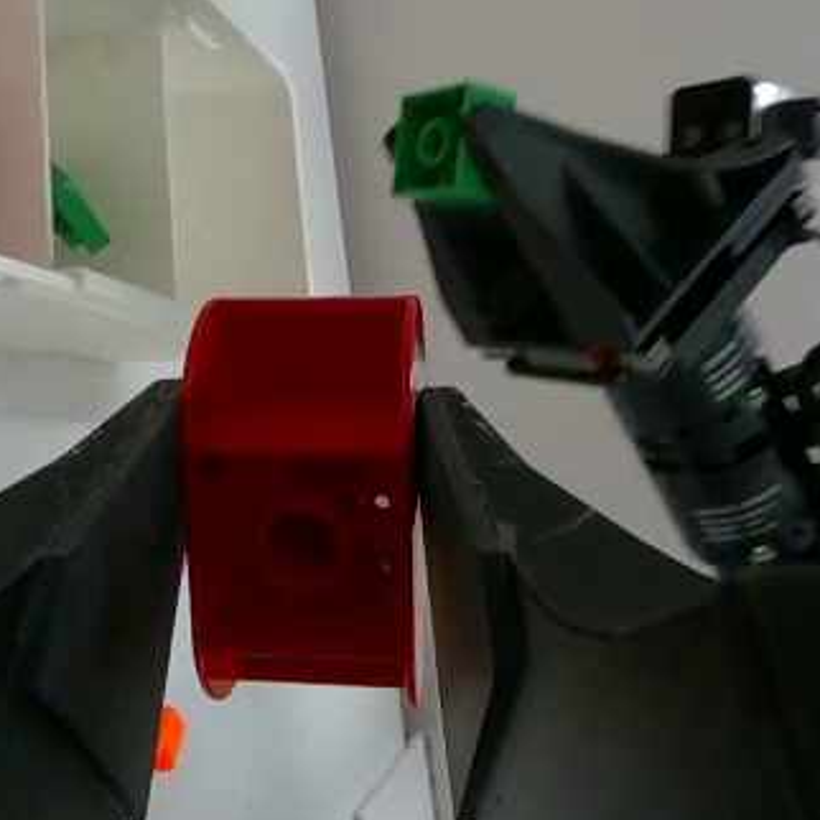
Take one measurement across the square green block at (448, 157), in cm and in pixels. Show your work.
Actual size ≈ 3.5 cm
Endpoints: (441, 205), (460, 84)
Size in the image = sqrt((460 - 441)^2 + (205 - 84)^2) = 122 px
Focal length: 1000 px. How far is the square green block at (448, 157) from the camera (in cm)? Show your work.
Distance = focal length * actual size / size in the image = 1000 * 3.5 / 122 = 28.7 cm
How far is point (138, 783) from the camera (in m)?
0.11
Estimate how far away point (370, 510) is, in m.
0.13
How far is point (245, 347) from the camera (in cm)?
13.8
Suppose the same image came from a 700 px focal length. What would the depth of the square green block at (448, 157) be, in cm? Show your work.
Distance = focal length * actual size / size in the image = 700 * 3.5 / 122 = 20.1 cm
